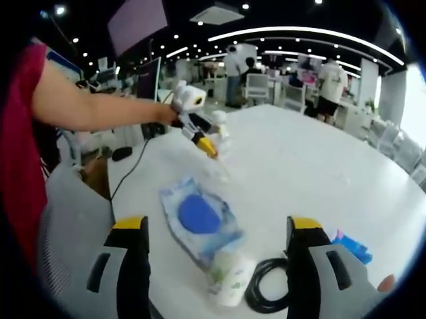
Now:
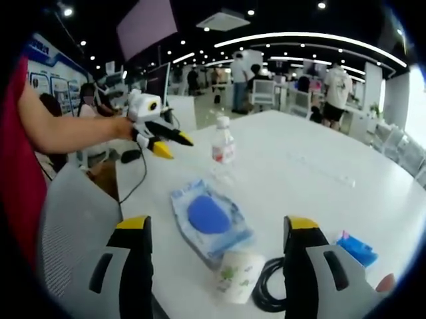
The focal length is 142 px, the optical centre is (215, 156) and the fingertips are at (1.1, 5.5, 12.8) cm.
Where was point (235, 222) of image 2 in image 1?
[226, 222]
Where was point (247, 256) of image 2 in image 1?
[239, 257]
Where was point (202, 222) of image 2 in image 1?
[192, 222]
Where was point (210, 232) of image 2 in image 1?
[201, 232]
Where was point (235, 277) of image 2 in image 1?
[226, 279]
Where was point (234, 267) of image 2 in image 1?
[225, 269]
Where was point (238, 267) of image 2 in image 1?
[230, 269]
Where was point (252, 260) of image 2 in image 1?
[243, 262]
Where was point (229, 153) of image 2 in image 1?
[224, 149]
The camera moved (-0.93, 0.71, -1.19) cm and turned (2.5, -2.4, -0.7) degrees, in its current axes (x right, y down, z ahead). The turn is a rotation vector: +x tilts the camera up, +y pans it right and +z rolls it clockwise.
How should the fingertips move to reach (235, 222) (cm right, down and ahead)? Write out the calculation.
Same point in image 1: (226, 222)
Lens distortion: small
Corrected for the turn = (226, 222) rotated by (-2.5, 2.4, 0.7) degrees = (231, 230)
Shift in y = 230 - 222 = 8 px, too small to triangulate
Depth by eye ≈ 26.7 cm
Right of the camera ≈ 4.0 cm
Down from the camera ≈ 13.6 cm
From the fingertips = (right, down, depth) - fingertips = (4.0, 13.6, 26.7) - (1.1, 5.5, 12.8) = (2.9, 8.1, 13.9) cm
If I closed now, would that point be between the fingertips? no
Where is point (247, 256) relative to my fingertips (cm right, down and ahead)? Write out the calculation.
Same point in image 1: (239, 257)
Lens distortion: too large to triangulate
Depth by eye ≈ 15.5 cm
Right of the camera ≈ 4.4 cm
Down from the camera ≈ 13.6 cm
From the fingertips = (right, down, depth) - fingertips = (4.4, 13.6, 15.5) - (1.1, 5.5, 12.8) = (3.3, 8.1, 2.7) cm
If I closed now, would that point be between the fingertips? no
